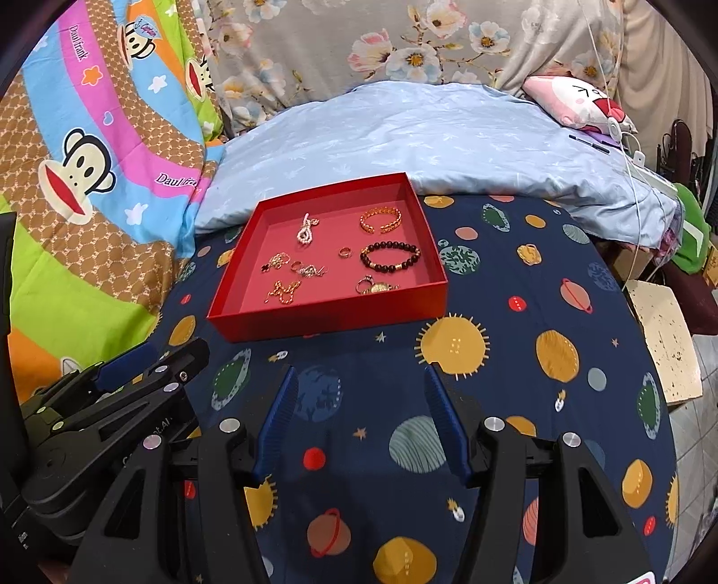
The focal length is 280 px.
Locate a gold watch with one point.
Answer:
(379, 287)

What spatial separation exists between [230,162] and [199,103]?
36.7 cm

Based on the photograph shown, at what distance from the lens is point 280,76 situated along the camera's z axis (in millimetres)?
805

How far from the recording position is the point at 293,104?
929 mm

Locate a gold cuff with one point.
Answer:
(380, 219)

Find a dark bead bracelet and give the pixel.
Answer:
[390, 256]

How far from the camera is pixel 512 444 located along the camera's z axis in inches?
2.51

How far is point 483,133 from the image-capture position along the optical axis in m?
0.53

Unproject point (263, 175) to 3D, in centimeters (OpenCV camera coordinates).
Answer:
(-20.3, -26.4, 51.2)

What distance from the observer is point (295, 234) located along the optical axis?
407 millimetres

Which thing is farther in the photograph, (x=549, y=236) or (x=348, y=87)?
(x=348, y=87)

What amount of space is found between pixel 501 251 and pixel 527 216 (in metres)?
0.11

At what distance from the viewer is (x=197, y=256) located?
447mm

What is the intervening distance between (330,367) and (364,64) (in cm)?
112.5

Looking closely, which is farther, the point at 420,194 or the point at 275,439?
the point at 420,194

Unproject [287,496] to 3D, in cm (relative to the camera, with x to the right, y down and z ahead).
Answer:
(-5.9, 15.8, 18.1)

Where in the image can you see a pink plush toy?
(579, 101)

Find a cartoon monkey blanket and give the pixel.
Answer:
(90, 179)

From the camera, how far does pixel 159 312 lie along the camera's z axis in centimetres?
36.8

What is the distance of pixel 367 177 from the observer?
390 millimetres

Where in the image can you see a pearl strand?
(307, 230)

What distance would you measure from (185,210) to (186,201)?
2.1 cm

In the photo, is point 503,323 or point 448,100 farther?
point 448,100
